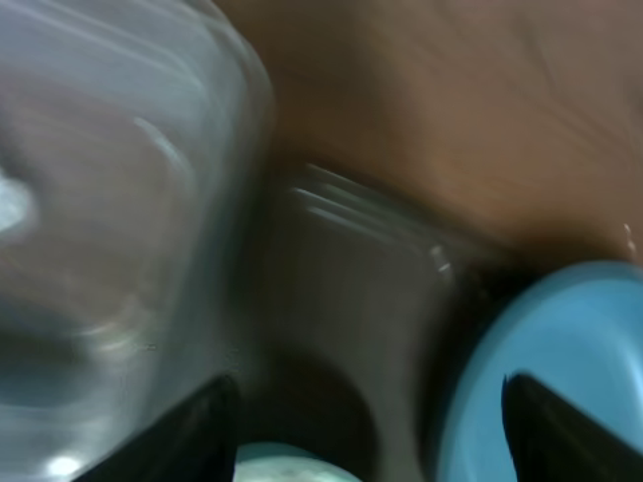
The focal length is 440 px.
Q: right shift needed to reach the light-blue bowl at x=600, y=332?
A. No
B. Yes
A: B.
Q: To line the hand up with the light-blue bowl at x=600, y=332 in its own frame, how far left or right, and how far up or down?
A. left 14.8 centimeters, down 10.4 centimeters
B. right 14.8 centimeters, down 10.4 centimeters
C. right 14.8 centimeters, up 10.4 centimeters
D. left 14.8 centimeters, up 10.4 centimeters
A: B.
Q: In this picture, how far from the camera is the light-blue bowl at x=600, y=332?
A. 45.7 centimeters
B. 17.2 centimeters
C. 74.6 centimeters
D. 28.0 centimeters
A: D.
